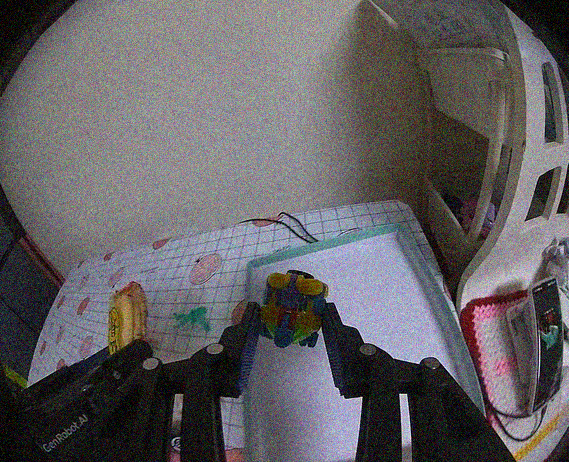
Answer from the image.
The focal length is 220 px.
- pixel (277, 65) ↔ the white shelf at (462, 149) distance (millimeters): 405
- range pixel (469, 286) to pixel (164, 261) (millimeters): 554
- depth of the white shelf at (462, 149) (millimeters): 316
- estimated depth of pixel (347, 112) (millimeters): 333
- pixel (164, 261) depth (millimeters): 434
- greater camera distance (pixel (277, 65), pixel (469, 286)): pixel (277, 65)
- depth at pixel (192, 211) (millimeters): 520
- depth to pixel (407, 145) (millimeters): 359
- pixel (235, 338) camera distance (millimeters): 87
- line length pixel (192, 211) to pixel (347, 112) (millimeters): 432
